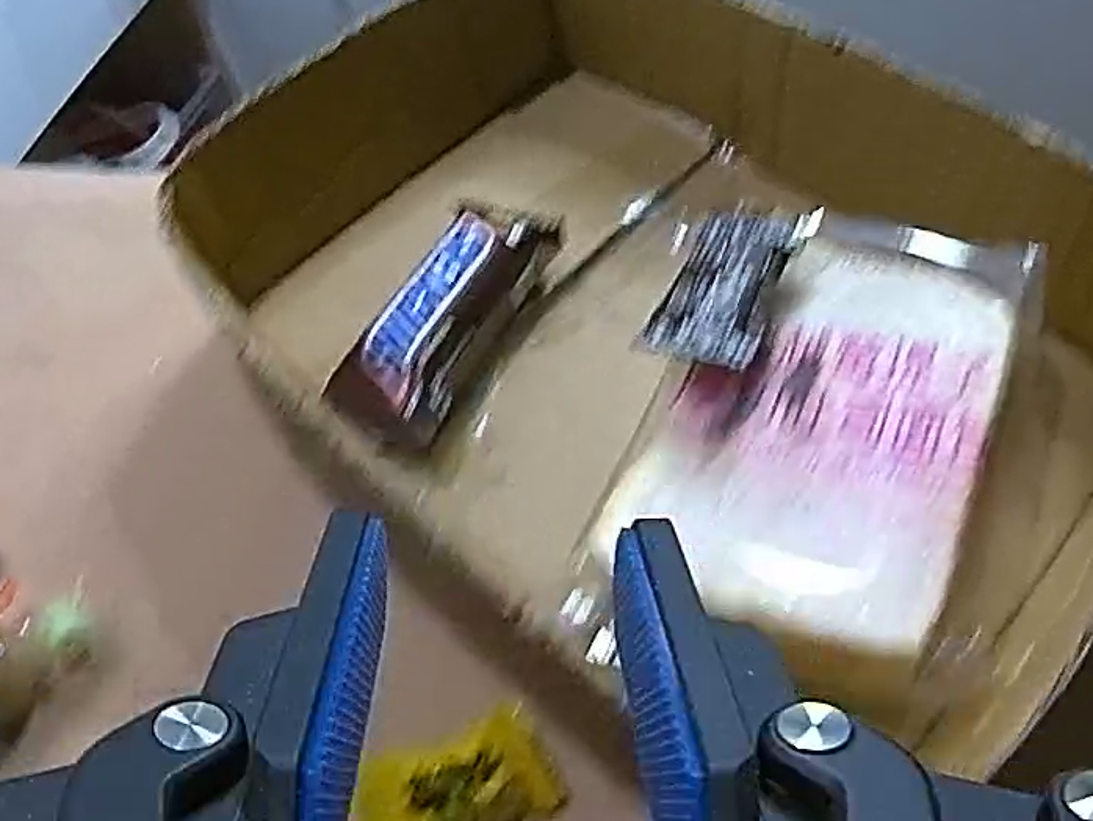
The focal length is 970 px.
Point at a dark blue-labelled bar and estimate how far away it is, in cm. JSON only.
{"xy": [439, 329], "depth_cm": 26.4}
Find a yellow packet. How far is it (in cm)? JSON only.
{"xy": [462, 784], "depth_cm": 20.3}
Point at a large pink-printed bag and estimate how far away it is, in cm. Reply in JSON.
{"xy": [862, 439], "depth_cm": 20.3}
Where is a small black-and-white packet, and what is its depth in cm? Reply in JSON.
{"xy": [721, 282], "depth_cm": 22.6}
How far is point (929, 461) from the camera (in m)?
0.20
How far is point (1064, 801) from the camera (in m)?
0.06
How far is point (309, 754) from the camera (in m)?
0.08
